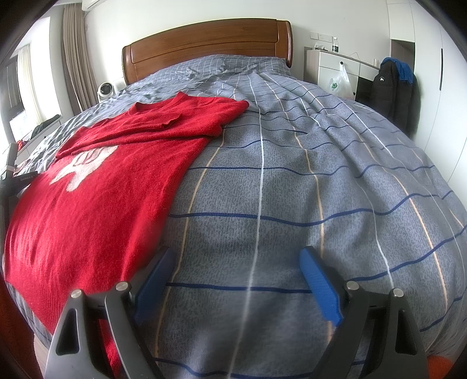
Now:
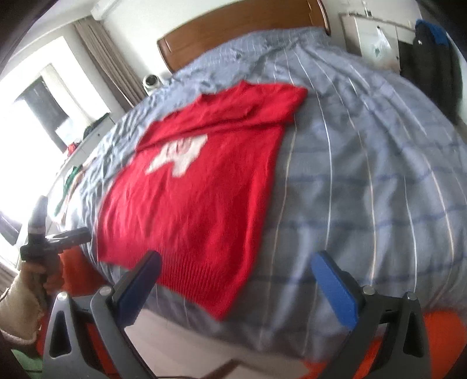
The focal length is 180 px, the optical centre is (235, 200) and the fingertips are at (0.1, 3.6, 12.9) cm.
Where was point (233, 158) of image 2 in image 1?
[130, 173]
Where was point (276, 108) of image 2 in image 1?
[204, 118]
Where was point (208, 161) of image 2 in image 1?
[102, 176]
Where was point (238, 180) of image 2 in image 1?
[126, 201]
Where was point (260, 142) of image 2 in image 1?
[169, 154]
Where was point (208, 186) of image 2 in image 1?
[90, 207]
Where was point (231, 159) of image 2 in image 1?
[126, 174]
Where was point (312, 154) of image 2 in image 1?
[235, 171]
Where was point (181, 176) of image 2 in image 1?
[73, 191]
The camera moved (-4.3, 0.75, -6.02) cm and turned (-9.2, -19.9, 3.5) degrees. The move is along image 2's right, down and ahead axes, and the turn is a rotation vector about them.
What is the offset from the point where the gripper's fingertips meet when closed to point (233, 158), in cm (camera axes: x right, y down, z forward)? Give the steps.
In image 1: (130, 173)
Lens distortion: too large to triangulate
Depth ≈ 22.1 cm
Right of the camera ≈ -0.2 cm
Down from the camera ≈ -5.3 cm
From the fingertips = (right, down, depth) − fingertips = (-0.2, -5.3, 22.1) − (0.1, 3.6, 12.9) = (-0.3, -8.9, 9.2) cm
Between the fingers? no
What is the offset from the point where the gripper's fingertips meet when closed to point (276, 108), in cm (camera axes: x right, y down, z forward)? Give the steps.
In image 1: (204, 118)
Lens distortion: too large to triangulate
Depth ≈ 26.6 cm
Right of the camera ≈ 6.9 cm
Down from the camera ≈ -15.4 cm
From the fingertips = (right, down, depth) − fingertips = (6.9, -15.4, 26.6) − (0.1, 3.6, 12.9) = (6.8, -19.0, 13.7) cm
Between the fingers? no
